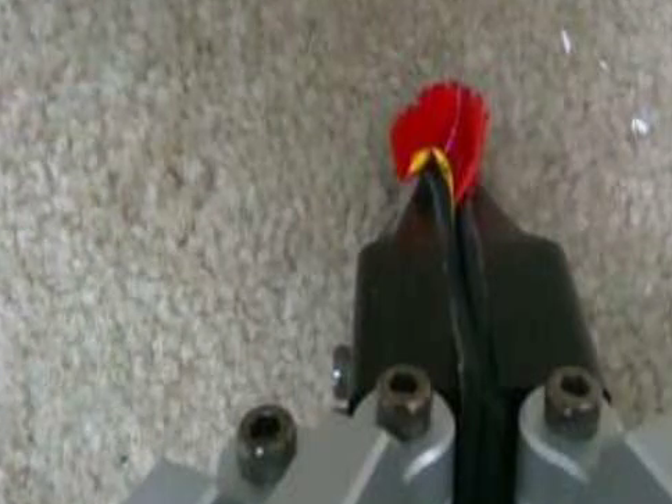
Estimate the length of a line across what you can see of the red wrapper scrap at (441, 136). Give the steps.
Real size: about 1.7 cm
Edge pixels: (394, 118), (482, 152)
Apparent size = sqrt((482 - 394)^2 + (152 - 118)^2) = 94 px
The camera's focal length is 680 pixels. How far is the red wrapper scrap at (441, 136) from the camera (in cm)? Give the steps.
Distance from the camera = focal length * real size / apparent size = 680 * 1.7 / 94 = 12.3 cm
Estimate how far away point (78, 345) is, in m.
0.135
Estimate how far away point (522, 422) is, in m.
0.092
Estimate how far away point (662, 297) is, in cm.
12.7
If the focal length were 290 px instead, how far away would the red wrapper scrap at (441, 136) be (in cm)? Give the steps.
Distance from the camera = focal length * real size / apparent size = 290 * 1.7 / 94 = 5.2 cm
